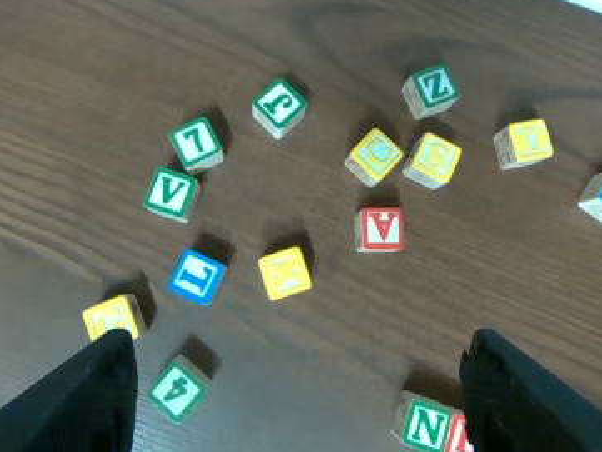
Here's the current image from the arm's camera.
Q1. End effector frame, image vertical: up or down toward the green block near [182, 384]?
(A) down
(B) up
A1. A

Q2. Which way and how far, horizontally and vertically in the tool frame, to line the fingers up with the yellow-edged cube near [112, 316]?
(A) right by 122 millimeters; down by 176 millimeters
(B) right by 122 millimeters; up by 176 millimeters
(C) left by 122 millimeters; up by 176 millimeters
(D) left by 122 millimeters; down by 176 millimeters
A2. D

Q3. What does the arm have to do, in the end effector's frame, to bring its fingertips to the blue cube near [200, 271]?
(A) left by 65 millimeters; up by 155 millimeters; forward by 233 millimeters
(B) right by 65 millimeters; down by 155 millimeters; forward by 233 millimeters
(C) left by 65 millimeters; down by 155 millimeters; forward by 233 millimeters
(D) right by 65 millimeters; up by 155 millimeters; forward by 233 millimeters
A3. C

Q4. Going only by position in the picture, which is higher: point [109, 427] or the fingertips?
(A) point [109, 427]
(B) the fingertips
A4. B

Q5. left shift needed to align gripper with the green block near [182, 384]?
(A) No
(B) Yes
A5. B

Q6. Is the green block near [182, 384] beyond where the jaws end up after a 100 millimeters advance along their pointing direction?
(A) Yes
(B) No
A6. A

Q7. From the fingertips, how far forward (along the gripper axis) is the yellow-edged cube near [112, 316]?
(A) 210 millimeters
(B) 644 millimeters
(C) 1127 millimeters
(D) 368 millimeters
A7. A

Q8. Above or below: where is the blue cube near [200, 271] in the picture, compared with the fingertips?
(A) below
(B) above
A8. B

